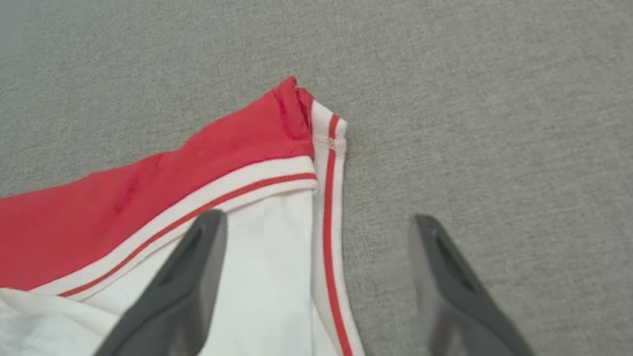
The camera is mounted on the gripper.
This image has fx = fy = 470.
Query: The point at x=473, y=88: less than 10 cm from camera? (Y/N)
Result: N.
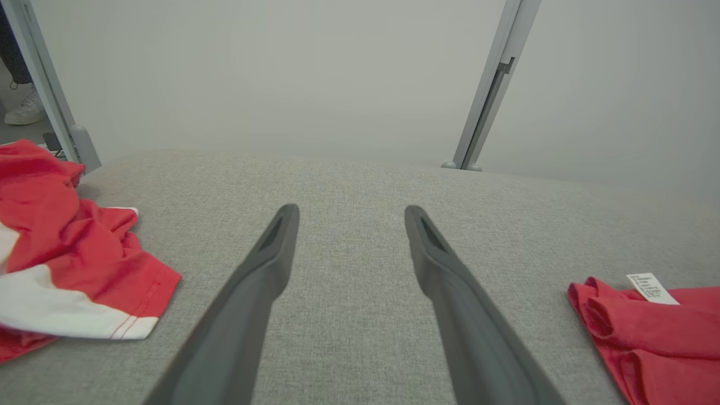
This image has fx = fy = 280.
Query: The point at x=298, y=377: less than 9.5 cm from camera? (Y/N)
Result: N.
